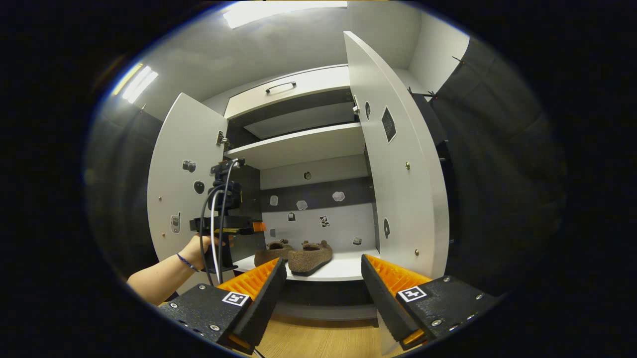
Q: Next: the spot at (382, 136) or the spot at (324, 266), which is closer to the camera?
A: spot at (382, 136)
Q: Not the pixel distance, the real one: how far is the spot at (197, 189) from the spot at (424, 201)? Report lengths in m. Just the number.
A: 0.504
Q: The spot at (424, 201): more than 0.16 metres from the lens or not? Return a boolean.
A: false
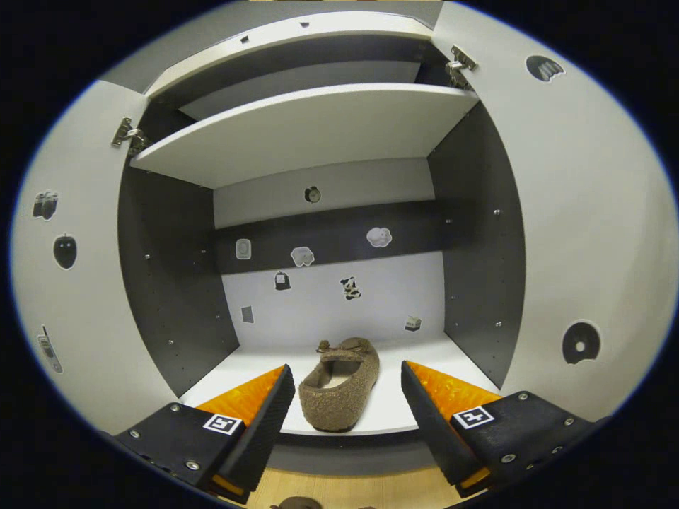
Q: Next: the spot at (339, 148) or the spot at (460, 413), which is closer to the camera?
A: spot at (460, 413)
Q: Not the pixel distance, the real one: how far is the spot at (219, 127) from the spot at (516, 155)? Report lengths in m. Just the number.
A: 0.358
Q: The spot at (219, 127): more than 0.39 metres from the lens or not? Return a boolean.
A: false
